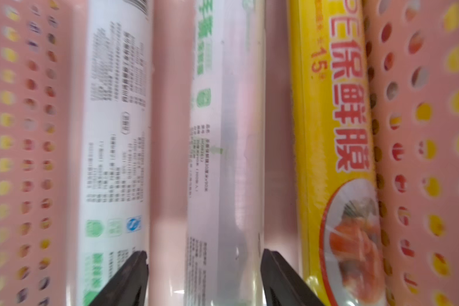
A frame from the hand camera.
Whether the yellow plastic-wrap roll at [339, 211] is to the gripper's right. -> Yes.
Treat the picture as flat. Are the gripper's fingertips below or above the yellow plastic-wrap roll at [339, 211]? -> Below.
